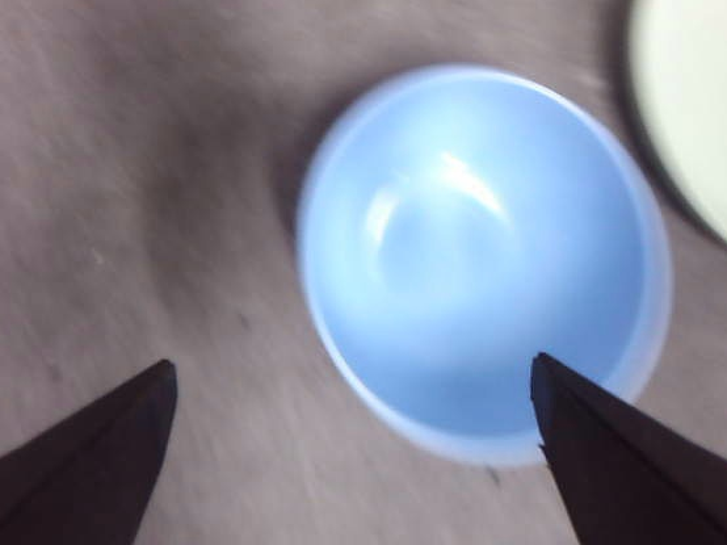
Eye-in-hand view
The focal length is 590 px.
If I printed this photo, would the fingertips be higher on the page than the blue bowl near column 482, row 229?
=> no
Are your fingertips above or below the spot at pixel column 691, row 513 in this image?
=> above
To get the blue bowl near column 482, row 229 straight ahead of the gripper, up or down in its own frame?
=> down
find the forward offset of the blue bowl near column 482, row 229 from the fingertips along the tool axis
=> approximately 14.2 centimeters
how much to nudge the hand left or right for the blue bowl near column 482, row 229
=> right 5.5 centimeters
